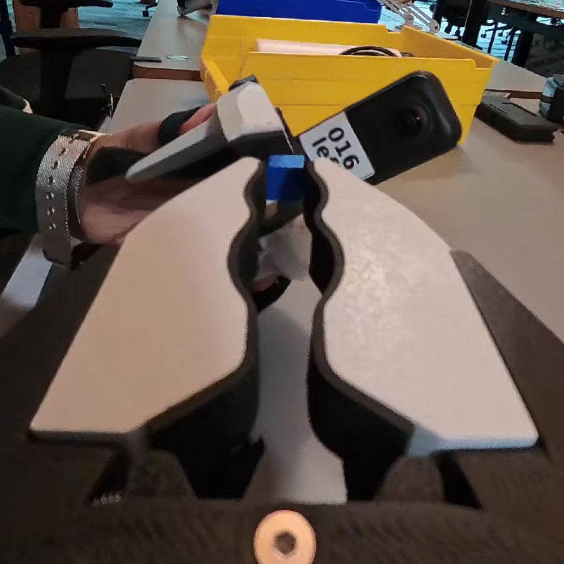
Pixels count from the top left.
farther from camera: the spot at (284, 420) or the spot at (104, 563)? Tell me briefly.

Farther: the spot at (284, 420)

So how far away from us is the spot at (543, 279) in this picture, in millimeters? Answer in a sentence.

The depth is 368 mm.

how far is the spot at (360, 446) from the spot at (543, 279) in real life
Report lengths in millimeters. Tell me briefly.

Just about 342 mm.

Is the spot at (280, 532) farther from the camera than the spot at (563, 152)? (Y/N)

N

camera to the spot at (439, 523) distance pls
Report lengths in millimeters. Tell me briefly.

Approximately 58 mm.

